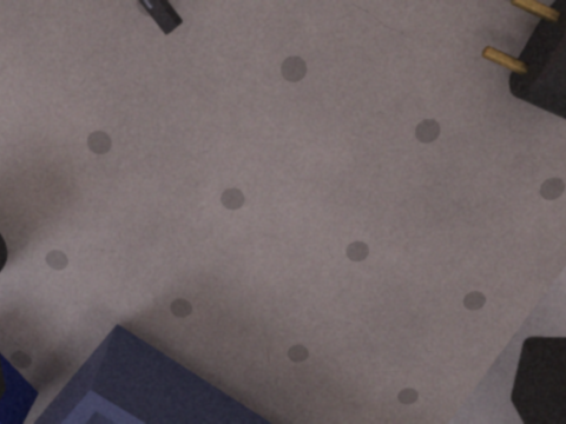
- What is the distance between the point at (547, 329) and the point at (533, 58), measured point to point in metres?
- 0.128 m
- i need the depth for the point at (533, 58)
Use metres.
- 0.216 m
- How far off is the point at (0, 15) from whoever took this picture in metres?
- 0.217 m
